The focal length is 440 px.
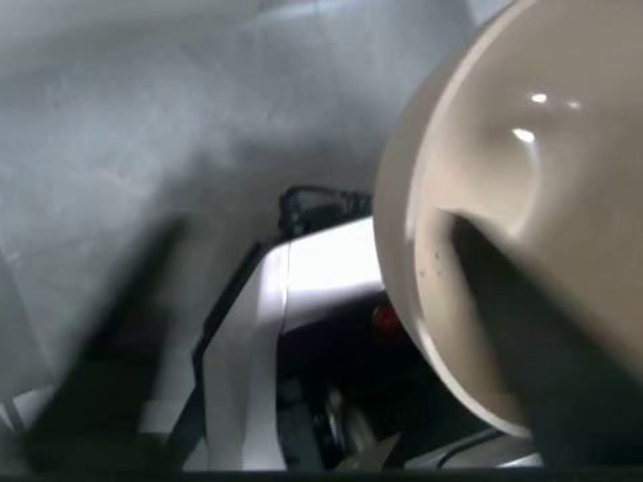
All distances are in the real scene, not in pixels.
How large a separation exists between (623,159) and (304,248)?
330 mm

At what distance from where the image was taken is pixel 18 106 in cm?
57.5

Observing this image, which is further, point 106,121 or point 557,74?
point 106,121

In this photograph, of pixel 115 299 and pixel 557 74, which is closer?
pixel 557 74

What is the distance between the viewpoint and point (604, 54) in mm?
154

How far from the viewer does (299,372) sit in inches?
20.42

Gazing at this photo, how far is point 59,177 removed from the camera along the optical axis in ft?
1.981

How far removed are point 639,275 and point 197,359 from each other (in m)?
0.433

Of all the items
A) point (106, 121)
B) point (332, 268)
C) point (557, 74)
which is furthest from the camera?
point (106, 121)

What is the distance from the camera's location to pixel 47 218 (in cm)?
60.8

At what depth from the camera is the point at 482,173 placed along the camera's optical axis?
18.6cm

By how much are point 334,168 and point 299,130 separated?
8.4cm

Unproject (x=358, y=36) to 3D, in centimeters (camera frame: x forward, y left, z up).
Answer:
(70.4, -5.8, 32.7)

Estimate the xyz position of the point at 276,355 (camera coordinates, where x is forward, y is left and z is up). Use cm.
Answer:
(49.6, 5.2, -13.2)

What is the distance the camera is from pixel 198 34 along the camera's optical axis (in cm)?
63.4

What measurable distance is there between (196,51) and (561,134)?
58.6 centimetres

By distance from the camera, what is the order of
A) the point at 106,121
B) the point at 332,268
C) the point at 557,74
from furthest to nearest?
1. the point at 106,121
2. the point at 332,268
3. the point at 557,74

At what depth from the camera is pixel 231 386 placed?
1.620 feet

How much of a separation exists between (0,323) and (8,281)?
0.068 metres

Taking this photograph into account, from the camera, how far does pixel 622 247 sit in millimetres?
181

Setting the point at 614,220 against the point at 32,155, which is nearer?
the point at 614,220

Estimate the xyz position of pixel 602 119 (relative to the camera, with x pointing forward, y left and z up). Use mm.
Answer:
(171, -105, 46)

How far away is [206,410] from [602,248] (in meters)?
0.447
